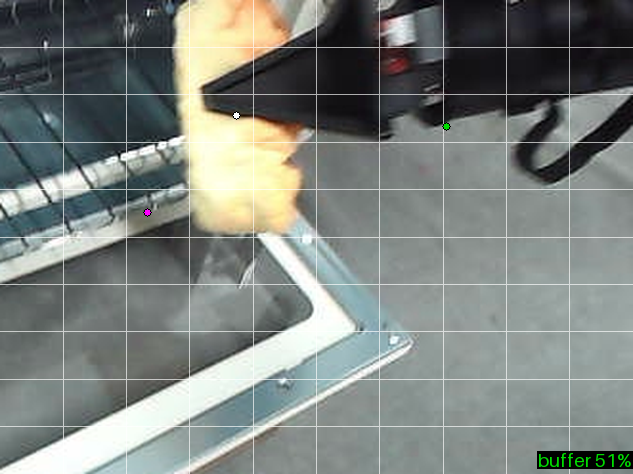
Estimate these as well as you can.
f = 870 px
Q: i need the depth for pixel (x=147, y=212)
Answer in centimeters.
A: 49.1
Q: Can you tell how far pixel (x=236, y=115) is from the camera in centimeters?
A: 35.6
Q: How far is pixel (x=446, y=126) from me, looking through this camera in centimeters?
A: 69.0
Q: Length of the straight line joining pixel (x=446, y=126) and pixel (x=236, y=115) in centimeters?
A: 36.0
